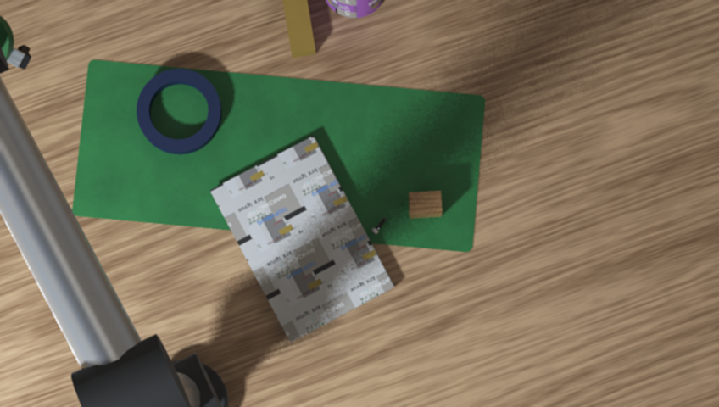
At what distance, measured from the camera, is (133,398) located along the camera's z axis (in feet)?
6.372

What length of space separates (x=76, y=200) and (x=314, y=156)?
0.312 metres

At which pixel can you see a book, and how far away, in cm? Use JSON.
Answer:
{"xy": [302, 238], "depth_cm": 268.8}

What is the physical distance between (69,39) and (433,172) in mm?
504

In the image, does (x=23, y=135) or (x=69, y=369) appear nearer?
(x=23, y=135)

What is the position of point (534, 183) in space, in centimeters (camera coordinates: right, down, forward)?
(22.6, -2.6, 271.4)

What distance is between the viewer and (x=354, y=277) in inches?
105.59

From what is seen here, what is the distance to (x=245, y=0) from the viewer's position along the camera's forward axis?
9.000ft

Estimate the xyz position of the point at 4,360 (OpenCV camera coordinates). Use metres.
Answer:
(-0.453, 0.201, 2.686)

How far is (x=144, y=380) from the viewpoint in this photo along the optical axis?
194.4 cm

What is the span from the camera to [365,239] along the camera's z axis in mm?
2688

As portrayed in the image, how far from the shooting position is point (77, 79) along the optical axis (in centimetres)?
273.0

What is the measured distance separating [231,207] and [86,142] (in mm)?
208

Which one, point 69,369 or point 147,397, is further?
point 69,369

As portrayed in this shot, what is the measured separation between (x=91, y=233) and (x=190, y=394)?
44.5 cm

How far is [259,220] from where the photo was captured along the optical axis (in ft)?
8.828

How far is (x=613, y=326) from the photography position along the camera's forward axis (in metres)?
2.692
